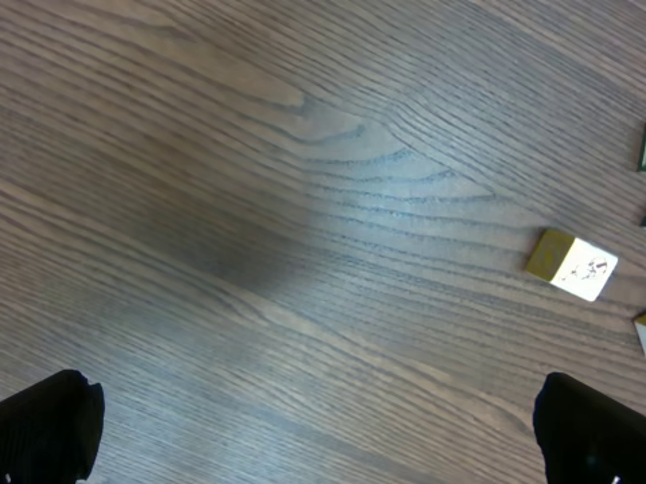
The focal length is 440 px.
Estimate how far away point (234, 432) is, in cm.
29.3
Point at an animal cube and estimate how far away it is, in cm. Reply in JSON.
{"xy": [568, 262], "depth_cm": 25.1}
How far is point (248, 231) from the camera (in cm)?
26.8
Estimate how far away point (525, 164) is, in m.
0.27
